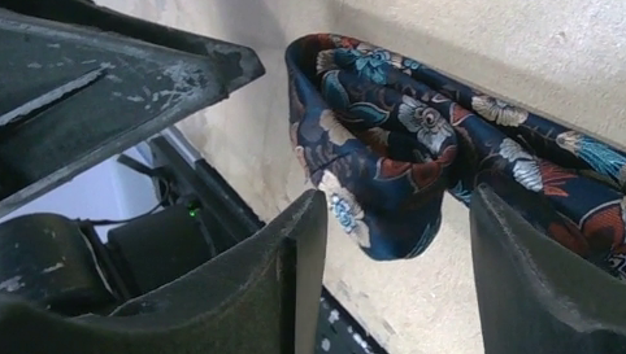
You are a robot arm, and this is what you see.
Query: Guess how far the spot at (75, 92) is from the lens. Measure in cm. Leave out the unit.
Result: 18.4
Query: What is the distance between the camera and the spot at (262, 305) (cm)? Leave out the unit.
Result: 8.2
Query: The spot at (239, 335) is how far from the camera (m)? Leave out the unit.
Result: 0.070
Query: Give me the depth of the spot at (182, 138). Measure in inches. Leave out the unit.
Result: 17.2
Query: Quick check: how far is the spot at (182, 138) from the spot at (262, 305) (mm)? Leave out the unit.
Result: 369
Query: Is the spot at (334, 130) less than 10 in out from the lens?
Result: yep
